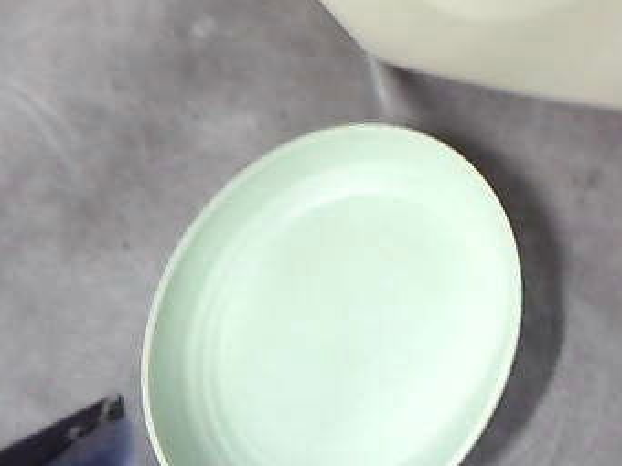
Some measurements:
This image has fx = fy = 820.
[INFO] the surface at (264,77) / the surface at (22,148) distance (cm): 20
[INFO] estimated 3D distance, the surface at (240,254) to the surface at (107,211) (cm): 13
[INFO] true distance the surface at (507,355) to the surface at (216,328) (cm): 16
